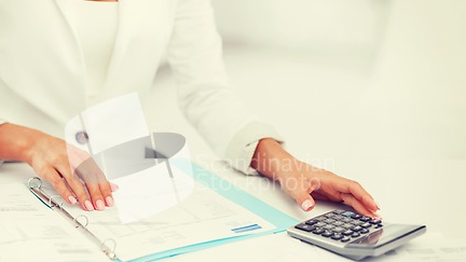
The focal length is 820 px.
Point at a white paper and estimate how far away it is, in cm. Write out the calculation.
Pixel: (174, 225)
Edge pixels: (90, 230), (273, 225)
Apparent span = √((273 - 90)² + (230 - 225)²) = 183 px
Real span ≈ 24.2 cm
Distance = focal length · real span / apparent span = 820 · 24.2 / 183 = 108.4 cm
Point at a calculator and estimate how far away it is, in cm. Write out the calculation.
Pixel: (354, 234)
Edge pixels: (287, 230), (424, 232)
Apparent span = √((424 - 287)² + (232 - 230)²) = 137 px
Real span ≈ 17.5 cm
Distance = focal length · real span / apparent span = 820 · 17.5 / 137 = 104.7 cm
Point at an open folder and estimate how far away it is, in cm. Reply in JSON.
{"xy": [105, 231], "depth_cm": 104.7}
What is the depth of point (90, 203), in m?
1.108
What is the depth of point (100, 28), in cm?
142.1
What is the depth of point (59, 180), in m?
1.145
